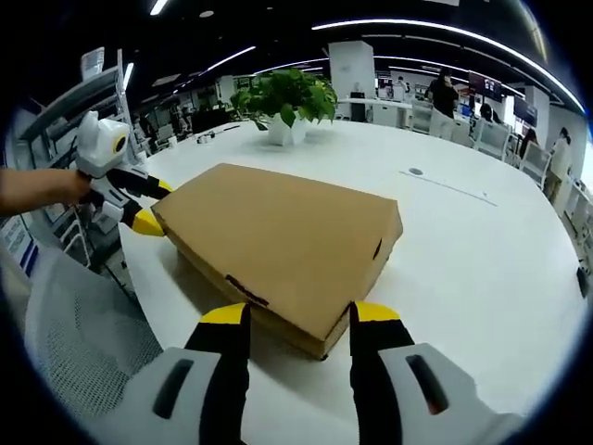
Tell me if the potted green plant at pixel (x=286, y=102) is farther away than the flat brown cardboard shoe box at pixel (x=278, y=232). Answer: yes
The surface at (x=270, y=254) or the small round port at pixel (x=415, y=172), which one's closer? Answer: the surface at (x=270, y=254)
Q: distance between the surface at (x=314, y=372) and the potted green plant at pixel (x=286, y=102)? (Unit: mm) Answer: 658mm
